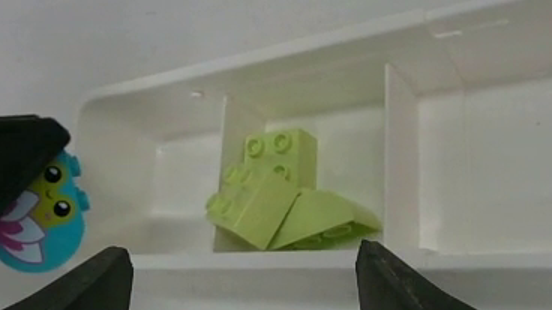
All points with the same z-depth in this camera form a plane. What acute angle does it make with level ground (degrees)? 37
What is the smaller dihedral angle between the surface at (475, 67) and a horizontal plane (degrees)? 86
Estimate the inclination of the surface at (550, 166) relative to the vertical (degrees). 89
